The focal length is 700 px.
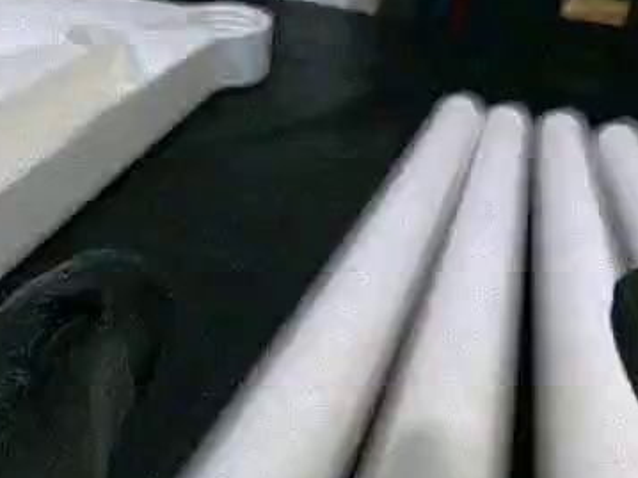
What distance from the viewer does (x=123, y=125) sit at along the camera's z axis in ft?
1.22

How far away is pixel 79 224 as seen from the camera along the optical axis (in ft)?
1.15

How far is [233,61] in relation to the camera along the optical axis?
48.4cm

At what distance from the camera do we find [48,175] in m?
0.32

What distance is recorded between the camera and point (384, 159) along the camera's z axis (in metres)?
0.42

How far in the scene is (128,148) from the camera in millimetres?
377

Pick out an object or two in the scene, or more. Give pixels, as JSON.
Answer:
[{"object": "legs", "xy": [471, 324]}]

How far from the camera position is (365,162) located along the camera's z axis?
1.361 ft

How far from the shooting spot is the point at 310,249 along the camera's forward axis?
1.122 ft
